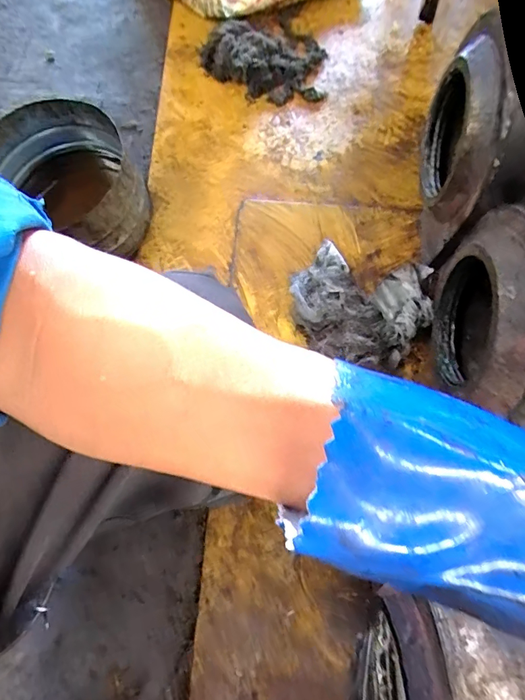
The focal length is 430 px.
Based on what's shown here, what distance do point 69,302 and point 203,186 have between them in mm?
731

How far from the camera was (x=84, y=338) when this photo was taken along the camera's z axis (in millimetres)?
180

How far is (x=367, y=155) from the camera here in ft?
2.81

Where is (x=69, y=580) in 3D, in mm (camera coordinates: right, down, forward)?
(-288, 345, 641)

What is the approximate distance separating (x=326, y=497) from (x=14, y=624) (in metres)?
0.60

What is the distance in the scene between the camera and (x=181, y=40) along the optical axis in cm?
98.0

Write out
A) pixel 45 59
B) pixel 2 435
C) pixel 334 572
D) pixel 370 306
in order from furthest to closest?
pixel 45 59 > pixel 370 306 > pixel 334 572 > pixel 2 435

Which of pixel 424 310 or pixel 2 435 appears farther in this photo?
pixel 424 310

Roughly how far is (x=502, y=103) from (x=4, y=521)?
66.3cm

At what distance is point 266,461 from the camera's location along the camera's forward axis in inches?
6.98

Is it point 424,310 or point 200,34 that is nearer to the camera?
point 424,310

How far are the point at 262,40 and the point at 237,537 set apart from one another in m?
0.95

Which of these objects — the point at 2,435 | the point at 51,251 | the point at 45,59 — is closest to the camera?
the point at 51,251

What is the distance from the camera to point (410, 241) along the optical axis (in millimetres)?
796

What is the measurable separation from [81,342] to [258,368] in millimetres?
75

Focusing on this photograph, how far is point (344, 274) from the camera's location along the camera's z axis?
708 millimetres

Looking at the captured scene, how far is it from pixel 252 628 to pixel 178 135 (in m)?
0.88

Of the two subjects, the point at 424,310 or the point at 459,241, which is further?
the point at 424,310

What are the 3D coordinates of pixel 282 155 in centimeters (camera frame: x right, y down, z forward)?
(4.0, -38.9, 85.9)

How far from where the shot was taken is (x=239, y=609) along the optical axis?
0.64m

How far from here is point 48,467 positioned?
10.77 inches

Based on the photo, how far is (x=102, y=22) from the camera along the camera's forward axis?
0.87 m

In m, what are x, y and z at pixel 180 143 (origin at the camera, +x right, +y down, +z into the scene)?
(-0.162, -0.408, 0.847)
